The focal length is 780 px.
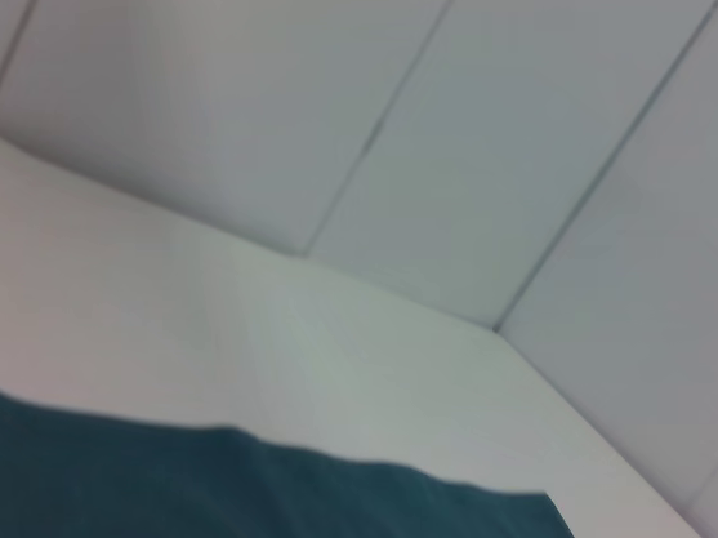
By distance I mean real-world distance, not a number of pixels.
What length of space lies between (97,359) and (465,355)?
594 mm

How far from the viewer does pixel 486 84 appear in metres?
1.009

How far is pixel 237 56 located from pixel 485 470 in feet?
1.645

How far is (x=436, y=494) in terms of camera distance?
61.9cm

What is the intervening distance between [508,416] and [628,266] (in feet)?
1.076

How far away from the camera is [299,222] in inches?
38.89

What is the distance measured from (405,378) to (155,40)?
1.423 ft

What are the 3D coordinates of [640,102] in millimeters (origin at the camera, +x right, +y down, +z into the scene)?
(402, -238, 1138)

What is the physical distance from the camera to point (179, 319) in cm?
65.4

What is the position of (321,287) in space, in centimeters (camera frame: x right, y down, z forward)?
(-4.5, 2.2, 94.6)

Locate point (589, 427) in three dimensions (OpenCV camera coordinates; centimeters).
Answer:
(31.0, 21.4, 105.6)

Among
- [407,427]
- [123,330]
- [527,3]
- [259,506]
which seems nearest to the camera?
[259,506]

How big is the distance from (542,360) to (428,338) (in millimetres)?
249

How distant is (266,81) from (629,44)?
0.518m

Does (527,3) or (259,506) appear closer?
(259,506)

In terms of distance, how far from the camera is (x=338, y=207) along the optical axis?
1003mm

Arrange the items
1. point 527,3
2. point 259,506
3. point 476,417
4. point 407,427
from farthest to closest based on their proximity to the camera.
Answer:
point 527,3
point 476,417
point 407,427
point 259,506

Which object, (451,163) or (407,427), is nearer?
(407,427)

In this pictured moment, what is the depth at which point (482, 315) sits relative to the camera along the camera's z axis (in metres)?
1.210

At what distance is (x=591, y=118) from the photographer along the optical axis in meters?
1.113

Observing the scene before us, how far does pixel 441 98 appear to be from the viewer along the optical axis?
990 mm

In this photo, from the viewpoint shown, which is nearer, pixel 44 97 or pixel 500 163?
pixel 44 97

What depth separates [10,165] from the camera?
744 mm
